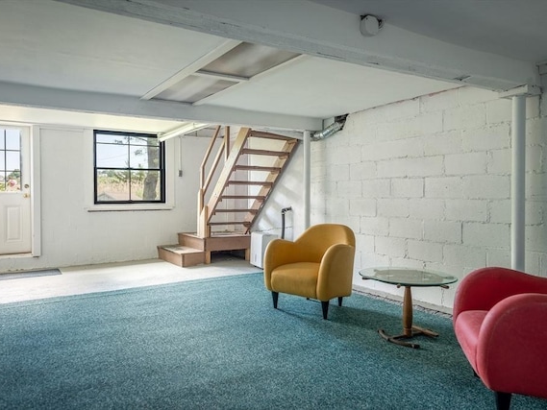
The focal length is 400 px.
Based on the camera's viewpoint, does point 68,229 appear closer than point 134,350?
No

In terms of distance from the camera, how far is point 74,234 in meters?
6.34

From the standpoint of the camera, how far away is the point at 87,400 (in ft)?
7.05

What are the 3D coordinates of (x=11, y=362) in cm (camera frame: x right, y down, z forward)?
(-173, 104, 265)

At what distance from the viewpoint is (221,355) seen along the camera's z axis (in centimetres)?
275

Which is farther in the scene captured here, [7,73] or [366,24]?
[7,73]

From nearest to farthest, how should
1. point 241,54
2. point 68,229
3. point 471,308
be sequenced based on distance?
point 471,308 → point 241,54 → point 68,229

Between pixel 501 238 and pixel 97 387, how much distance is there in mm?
3193

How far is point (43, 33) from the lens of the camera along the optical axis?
2416 millimetres

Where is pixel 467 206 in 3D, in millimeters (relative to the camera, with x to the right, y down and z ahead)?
(1739, 17, 3622)

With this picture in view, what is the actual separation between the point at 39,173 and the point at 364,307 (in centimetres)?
510

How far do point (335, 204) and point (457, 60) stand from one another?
8.62ft

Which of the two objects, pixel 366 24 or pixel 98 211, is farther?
pixel 98 211

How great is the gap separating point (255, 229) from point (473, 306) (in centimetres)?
471

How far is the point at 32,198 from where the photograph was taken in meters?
5.99

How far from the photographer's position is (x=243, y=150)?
18.4 ft

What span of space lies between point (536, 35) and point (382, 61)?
0.97 metres

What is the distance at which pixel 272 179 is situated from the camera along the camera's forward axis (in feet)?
20.4

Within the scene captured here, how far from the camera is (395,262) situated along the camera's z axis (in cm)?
429

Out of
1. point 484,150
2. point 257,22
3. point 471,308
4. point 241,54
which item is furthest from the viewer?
point 484,150

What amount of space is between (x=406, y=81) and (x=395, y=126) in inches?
33.4

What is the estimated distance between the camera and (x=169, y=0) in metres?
1.71

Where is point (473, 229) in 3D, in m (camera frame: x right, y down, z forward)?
(1.77, 0.22, 3.58)
